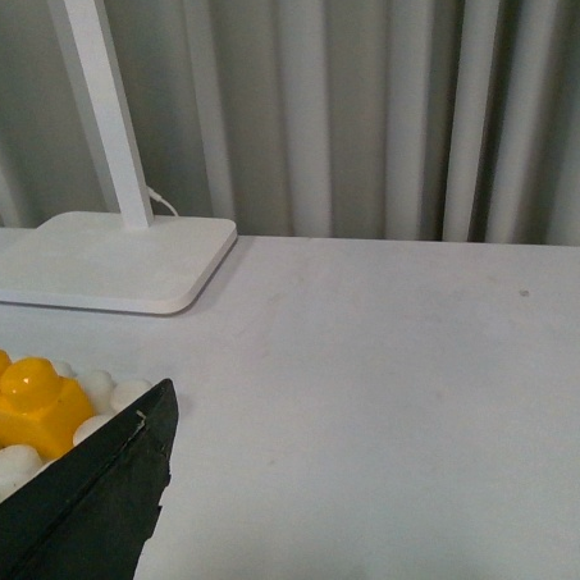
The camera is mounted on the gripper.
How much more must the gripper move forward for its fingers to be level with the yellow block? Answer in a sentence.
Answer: For the fingertips to be even with the yellow block, the arm must advance 0.109 metres.
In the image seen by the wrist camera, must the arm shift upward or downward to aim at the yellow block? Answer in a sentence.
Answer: From the wrist cam's viewpoint, getting the tool on the yellow block means going down.
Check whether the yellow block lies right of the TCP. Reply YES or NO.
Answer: NO
